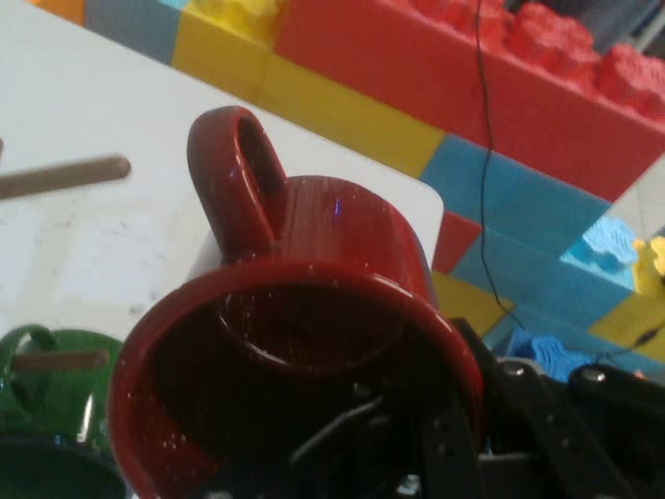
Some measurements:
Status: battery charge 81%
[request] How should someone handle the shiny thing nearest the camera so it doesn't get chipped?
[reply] Gently, keeping a steady grip
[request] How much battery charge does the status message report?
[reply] The battery charge is reported as 81%.
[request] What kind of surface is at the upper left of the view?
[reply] A white, slightly marked tabletop
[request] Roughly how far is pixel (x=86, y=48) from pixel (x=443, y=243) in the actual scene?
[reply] 72.4 centimetres
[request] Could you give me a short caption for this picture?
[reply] Mugs beside a colourful block wall
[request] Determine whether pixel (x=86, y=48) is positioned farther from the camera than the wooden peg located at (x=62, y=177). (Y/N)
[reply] Y
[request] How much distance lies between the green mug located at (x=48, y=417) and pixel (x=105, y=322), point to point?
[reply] 18.8 centimetres
